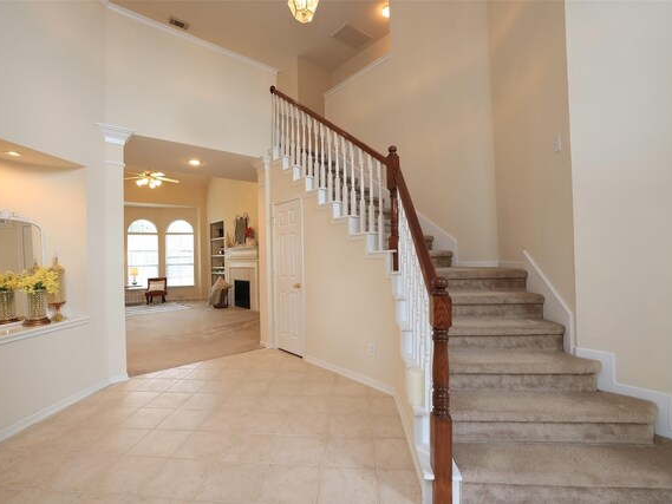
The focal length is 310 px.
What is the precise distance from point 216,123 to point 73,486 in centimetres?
388

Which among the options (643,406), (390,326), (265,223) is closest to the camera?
(643,406)

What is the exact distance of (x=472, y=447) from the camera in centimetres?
182

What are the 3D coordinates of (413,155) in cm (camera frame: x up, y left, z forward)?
(133, -106, 426)

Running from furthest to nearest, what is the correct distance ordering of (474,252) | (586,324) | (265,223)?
(265,223) → (474,252) → (586,324)

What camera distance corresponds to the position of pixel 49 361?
2652mm

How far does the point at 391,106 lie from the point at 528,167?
2268 millimetres

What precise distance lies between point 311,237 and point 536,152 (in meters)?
2.45

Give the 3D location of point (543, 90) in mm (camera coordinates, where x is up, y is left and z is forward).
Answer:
(1376, -1762, 2677)

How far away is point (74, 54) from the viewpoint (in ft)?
9.61

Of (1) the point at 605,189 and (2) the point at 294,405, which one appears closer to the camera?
(1) the point at 605,189

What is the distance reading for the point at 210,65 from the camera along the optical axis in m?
4.05

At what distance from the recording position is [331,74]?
6271 millimetres

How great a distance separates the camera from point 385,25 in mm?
5126

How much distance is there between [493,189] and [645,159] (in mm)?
1547

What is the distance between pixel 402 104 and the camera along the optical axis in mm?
4368

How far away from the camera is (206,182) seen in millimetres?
10382

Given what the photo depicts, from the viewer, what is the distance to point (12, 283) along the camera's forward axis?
103 inches

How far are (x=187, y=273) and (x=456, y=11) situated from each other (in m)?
10.0

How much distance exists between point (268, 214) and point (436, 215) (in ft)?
7.70

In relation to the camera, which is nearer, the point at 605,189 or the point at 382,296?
the point at 605,189

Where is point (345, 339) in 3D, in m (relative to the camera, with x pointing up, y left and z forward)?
(-0.97, -0.10, 3.41)

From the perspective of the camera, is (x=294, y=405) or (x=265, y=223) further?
(x=265, y=223)
